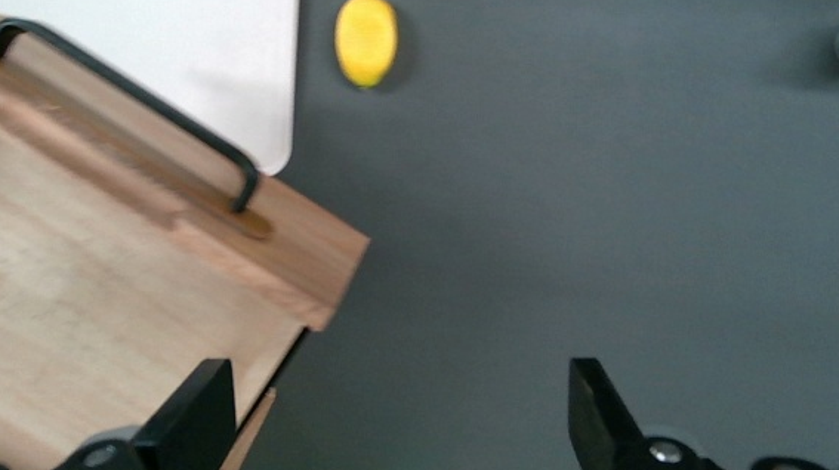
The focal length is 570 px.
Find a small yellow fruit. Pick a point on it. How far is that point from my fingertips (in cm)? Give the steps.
Where the fingertips would meet: pixel (396, 369), depth ~ 15.5 cm
Small yellow fruit: pixel (367, 25), depth ~ 52.0 cm
Forward = object depth - fingertip depth = 52.0 - 15.5 = 36.5 cm
Right of the fingertips ~ -4.9 cm
Down from the fingertips ~ -18.8 cm
Total distance = sqrt(forward**2 + right**2 + down**2) = sqrt(36.5**2 + (-4.9)**2 + (-18.8)**2) = 41.3 cm
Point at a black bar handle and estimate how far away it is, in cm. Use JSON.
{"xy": [2, 36], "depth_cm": 30.7}
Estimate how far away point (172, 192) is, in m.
0.31
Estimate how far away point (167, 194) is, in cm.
30.4
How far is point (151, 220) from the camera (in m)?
0.29
